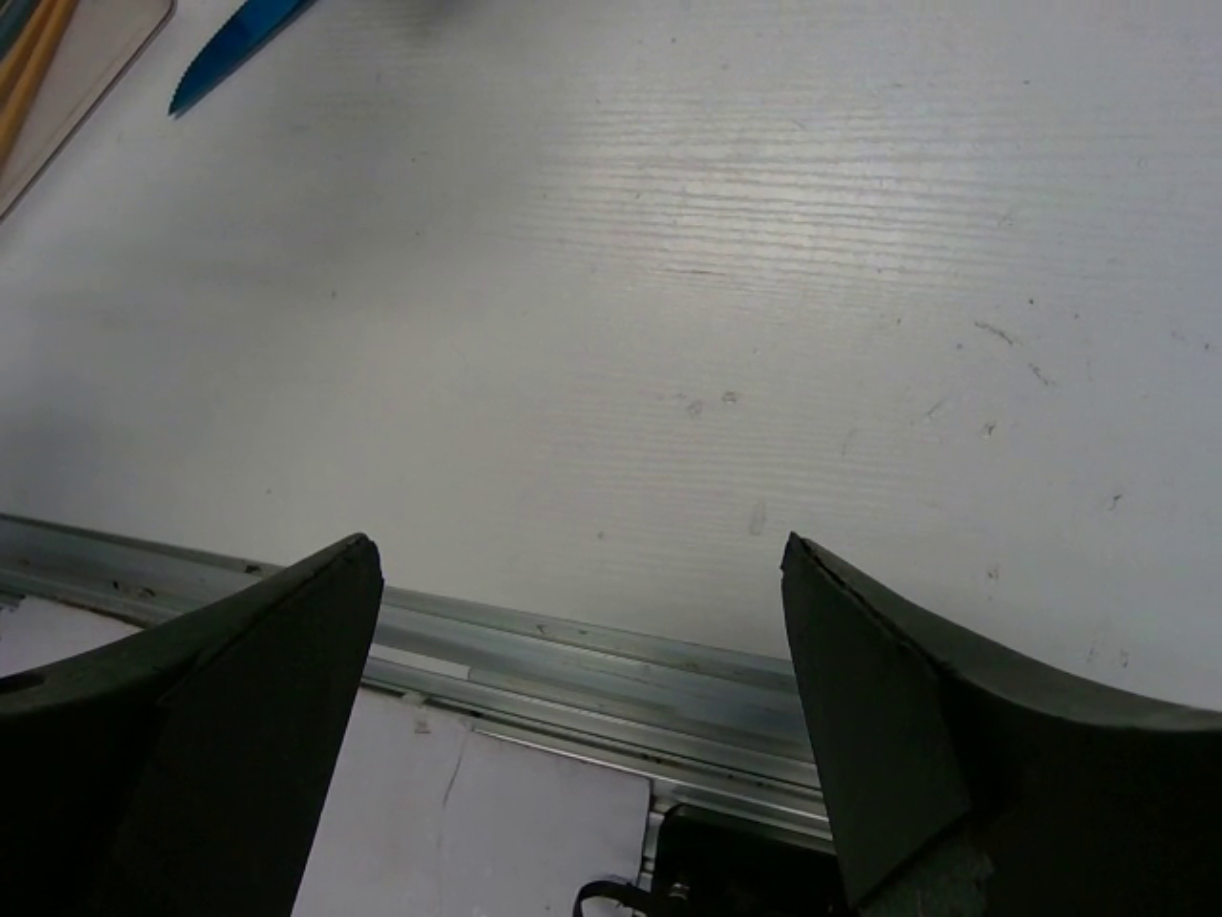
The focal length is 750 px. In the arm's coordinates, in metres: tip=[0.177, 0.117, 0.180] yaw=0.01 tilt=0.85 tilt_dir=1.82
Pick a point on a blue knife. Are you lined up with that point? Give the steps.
Blue knife: pixel (252, 27)
Where the gripper would land if lowered straight down: (703, 482)
Offset right in the picture ≈ -0.211 m
Offset up in the picture ≈ 0.206 m
Picture right, in the arm's axes = (cos(yaw), sin(yaw)) = (cos(0.01), sin(0.01)) = (1.000, 0.010)
Picture up, in the arm's axes = (-sin(yaw), cos(yaw)) = (-0.010, 1.000)
Move = offset right * picture right + offset up * picture up = -0.211 * (1.000, 0.010) + 0.206 * (-0.010, 1.000) = (-0.213, 0.204) m
New position = tip + move = (0.177, 0.117) + (-0.213, 0.204) = (-0.036, 0.321) m
Length of the move = sqrt((-0.213)^2 + 0.204^2) = 0.295 m
Lined up (within 0.02 m)? 0.295 >= 0.02, so no
